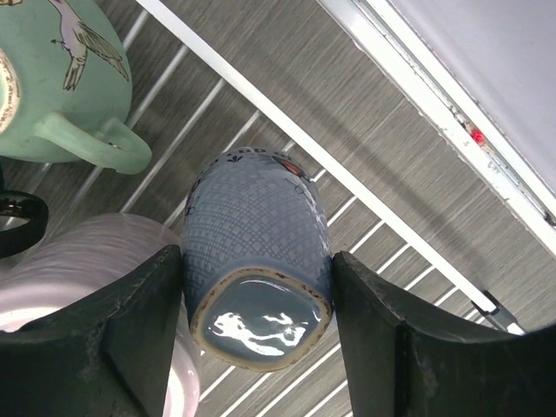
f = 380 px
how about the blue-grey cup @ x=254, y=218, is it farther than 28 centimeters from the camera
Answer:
no
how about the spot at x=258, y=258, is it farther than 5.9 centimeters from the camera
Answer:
yes
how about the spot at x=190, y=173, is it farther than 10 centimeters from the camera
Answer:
yes
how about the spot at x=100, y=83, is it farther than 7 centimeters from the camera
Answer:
yes
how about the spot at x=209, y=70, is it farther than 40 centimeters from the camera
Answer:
no
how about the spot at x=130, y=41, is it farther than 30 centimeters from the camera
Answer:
no
